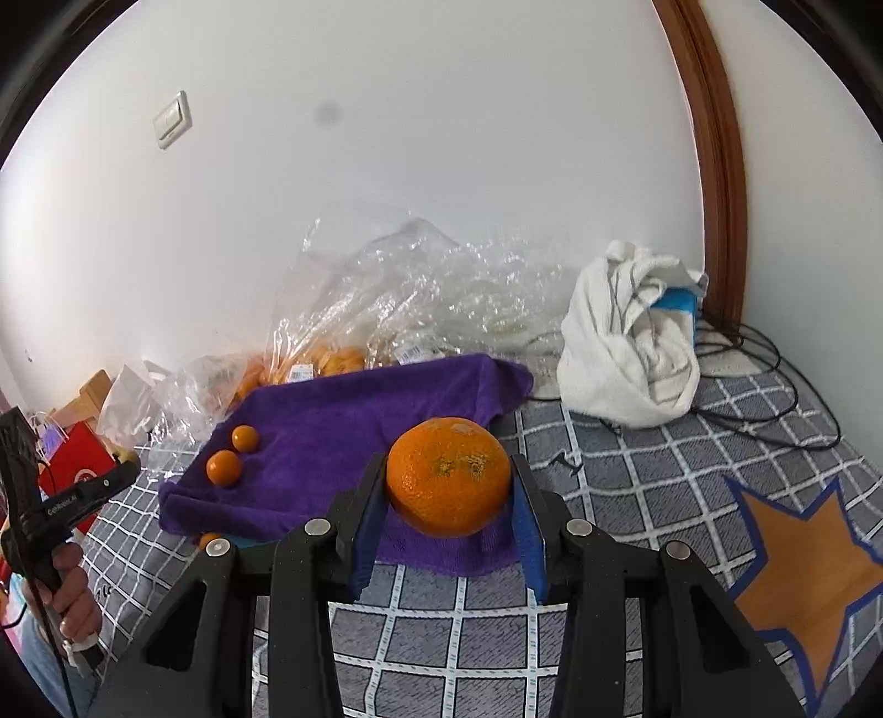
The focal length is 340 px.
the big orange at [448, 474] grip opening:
0.04 meters.
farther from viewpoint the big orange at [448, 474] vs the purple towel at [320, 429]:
The purple towel.
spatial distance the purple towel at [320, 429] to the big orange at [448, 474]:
0.30 meters.
